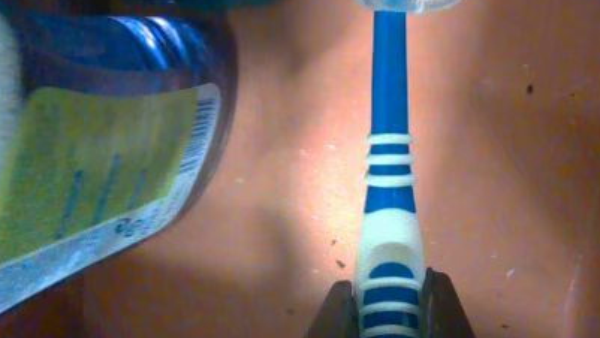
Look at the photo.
* **estimated depth of the point at <563, 24>:** 0.141 meters.
* **which farther the blue bottle at <72, 175> vs the toothbrush at <388, 145>:** The blue bottle.
* **measured depth of the point at <394, 335>:** 0.085 meters.
* **the blue bottle at <72, 175> / the point at <563, 24> distance:** 0.144 meters.
* **distance from camera to the point at <374, 304>:** 0.086 meters.
* **spatial distance the point at <394, 335> to the toothbrush at <388, 145>:** 0.033 meters.
* **farther from viewpoint the point at <500, 120> vs the point at <289, 237>:** The point at <289, 237>.
* **viewer distance to the point at <328, 9>:** 0.166 meters.
